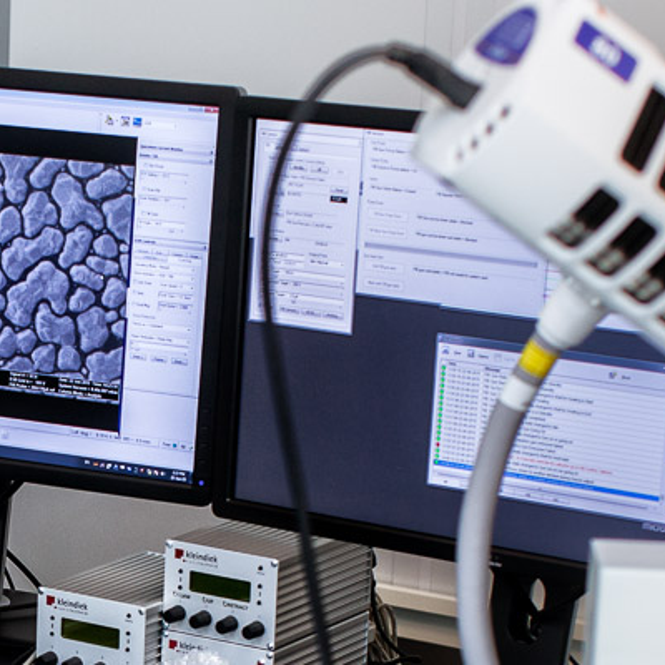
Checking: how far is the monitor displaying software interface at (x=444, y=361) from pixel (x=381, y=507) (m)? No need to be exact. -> 0.14 m.
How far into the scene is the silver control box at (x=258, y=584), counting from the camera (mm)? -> 2452 mm.
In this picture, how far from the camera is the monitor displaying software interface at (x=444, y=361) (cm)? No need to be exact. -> 244 cm.
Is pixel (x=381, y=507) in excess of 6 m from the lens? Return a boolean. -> False
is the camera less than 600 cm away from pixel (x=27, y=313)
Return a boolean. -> True
